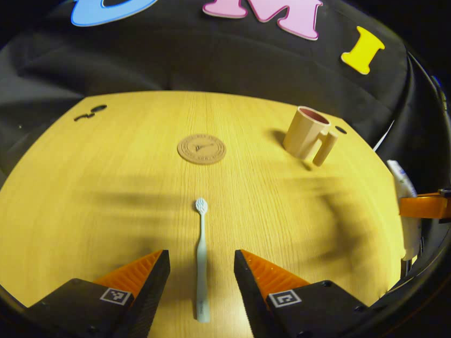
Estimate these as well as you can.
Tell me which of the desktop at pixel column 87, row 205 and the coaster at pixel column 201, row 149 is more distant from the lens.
coaster
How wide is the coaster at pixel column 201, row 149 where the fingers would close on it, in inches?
3.5
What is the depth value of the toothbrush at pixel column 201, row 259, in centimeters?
17.3
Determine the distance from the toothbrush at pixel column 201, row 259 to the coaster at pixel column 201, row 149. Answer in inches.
8.2
